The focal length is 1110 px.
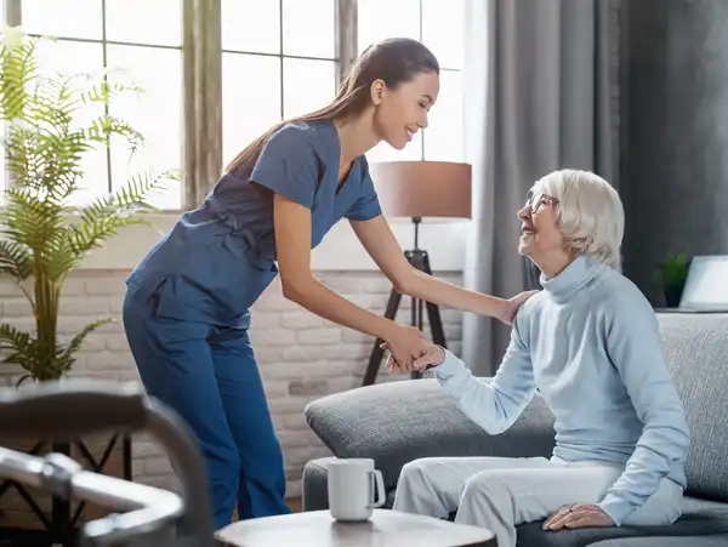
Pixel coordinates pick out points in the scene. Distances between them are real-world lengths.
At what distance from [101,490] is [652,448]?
150 cm

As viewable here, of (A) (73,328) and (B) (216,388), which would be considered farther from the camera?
(A) (73,328)

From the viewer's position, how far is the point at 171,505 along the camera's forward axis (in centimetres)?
43

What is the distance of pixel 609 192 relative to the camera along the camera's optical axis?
6.83 feet

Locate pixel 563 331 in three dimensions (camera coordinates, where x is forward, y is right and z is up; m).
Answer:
(2.09, 0.37, -0.11)

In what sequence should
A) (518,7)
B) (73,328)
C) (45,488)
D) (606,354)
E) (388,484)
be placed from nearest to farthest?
(45,488), (606,354), (388,484), (73,328), (518,7)

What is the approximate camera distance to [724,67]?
4.43 metres

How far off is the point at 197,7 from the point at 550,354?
8.28ft

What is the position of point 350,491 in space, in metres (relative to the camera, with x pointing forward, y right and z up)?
(1.68, -0.02, -0.33)

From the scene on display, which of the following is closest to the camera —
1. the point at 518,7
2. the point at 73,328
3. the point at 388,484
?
the point at 388,484

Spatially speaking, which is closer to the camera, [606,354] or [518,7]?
[606,354]

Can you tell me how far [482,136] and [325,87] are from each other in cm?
66

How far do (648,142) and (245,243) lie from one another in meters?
3.07

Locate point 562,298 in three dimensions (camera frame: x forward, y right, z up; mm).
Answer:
(2094, 374, -48)

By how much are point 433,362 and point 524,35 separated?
2813 millimetres

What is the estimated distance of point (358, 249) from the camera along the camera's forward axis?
431cm

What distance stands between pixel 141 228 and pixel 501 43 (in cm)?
164

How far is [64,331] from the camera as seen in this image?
384 cm

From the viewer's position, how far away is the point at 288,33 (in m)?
4.39

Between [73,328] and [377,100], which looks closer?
[377,100]

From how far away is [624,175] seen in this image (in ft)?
16.2

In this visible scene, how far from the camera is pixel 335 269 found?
14.1 ft

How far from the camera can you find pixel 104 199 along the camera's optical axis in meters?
3.61
